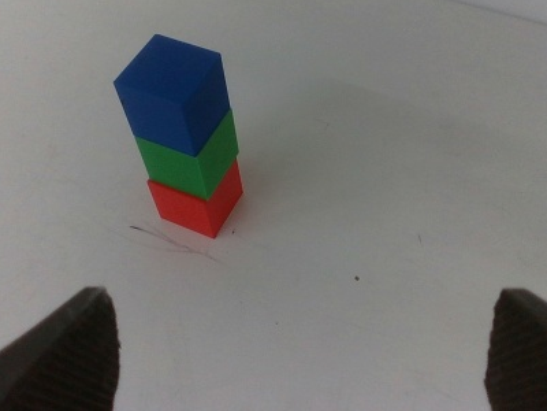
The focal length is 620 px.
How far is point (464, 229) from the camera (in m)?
0.48
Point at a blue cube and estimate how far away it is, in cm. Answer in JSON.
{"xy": [170, 84], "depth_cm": 36.7}
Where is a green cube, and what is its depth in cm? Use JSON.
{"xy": [192, 173], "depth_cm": 41.9}
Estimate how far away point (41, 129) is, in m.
0.57
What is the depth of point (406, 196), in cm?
49.8
